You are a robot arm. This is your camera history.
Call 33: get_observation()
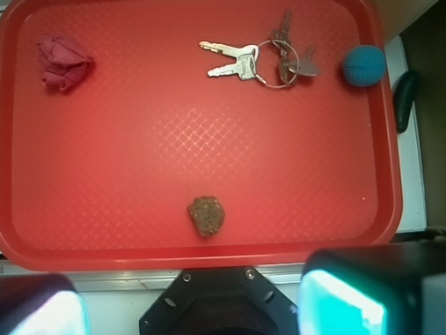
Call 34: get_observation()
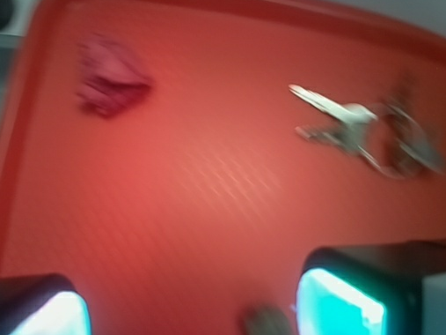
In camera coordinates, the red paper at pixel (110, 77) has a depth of 20.8 cm.
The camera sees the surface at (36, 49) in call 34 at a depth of 21.5 cm.
